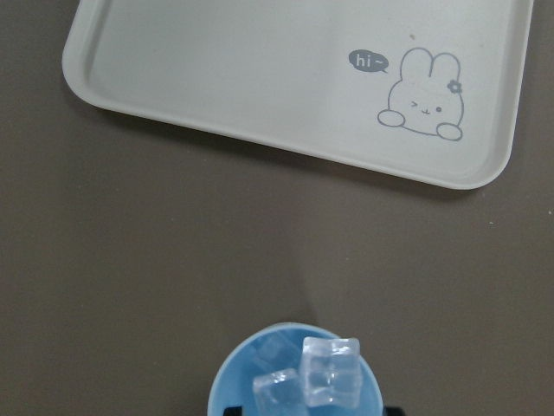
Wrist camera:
Query: Please give distance of point (x=56, y=317) from point (x=221, y=169). In millimetres, please. Number only.
Result: 143
Query: For this image, determine the depth of point (x=221, y=169). In millimetres, please. Number only.
Result: 273
Query: Find the depth of point (x=351, y=247). In millimetres, please. Number only.
Result: 267
Query: how far away is point (x=415, y=106) from the camera in this shot
In millimetres, please. Number only.
Result: 280
Query: Length of the straight line joining point (x=371, y=41) and point (x=351, y=247) (millimetres)? Number only.
Result: 148
Query: Camera distance of point (x=445, y=133) (millimetres)? Number only.
Result: 278
Query: please estimate depth for point (x=56, y=317)
In millimetres, please. Number only.
Result: 257
Query: From point (x=415, y=106), how far is point (x=445, y=133) (millimetres)? Number only.
Result: 28
